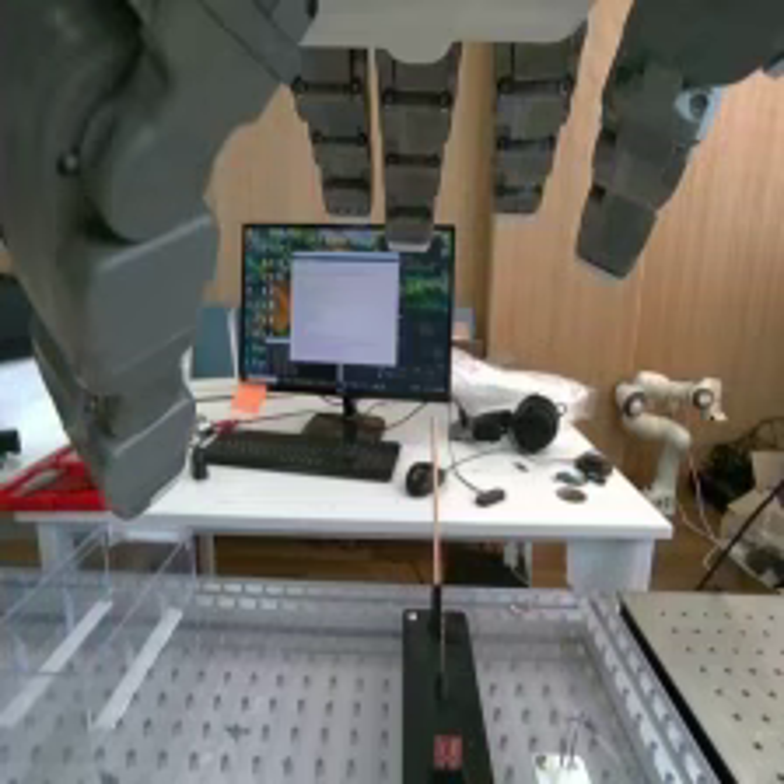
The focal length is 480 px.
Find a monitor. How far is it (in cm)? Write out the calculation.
Position in the image: (337, 313)
Endpoints: (244, 308), (450, 315)
Apparent span = √((450 − 244)² + (315 − 308)²) = 206 px
Actual span ≈ 52.8 cm
Distance = focal length × actual span / apparent span = 480 × 52.8 / 206 = 123.0 cm
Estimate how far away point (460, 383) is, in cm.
123.8
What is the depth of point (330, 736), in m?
0.39
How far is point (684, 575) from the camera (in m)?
2.29
